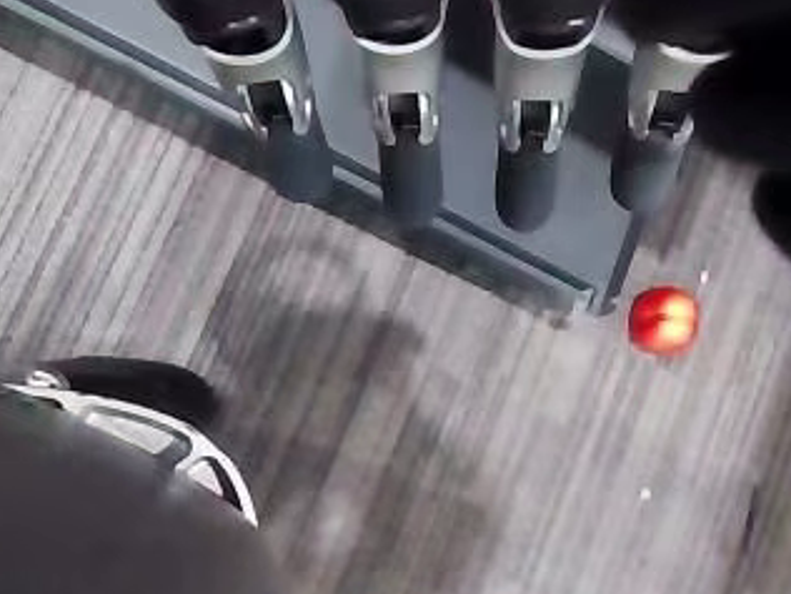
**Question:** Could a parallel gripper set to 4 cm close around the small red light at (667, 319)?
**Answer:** Nope

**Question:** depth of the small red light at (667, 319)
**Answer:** 66.3 cm

